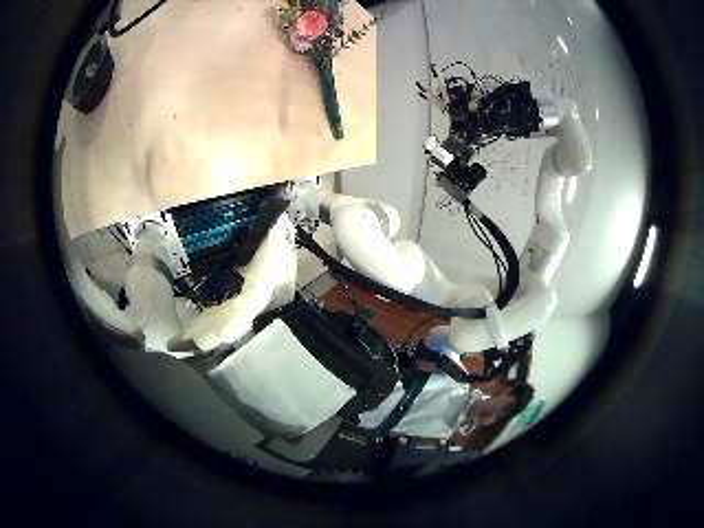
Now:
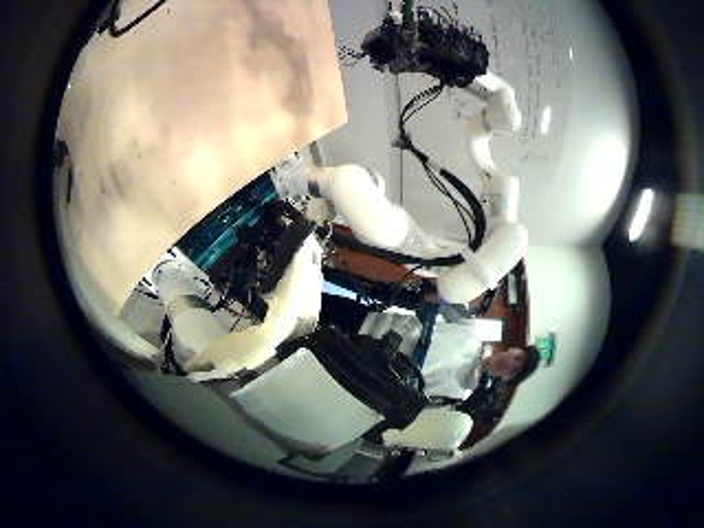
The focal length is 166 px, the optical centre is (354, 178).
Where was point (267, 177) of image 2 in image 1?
[282, 189]
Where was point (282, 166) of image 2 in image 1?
[300, 184]
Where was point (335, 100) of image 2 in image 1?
[366, 138]
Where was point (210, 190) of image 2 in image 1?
[222, 177]
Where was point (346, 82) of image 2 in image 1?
[381, 129]
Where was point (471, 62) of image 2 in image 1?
moved
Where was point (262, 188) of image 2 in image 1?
[274, 199]
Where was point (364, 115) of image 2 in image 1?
[392, 163]
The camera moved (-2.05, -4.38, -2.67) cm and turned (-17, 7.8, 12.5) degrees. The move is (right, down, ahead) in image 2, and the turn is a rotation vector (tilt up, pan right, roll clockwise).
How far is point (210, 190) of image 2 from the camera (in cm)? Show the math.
Same point in image 1: (222, 177)
Lens distortion: too large to triangulate
Depth by eye ≈ 28.1 cm
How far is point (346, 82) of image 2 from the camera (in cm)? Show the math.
Same point in image 1: (381, 129)
Lens distortion: too large to triangulate
Depth by eye ≈ 108.8 cm
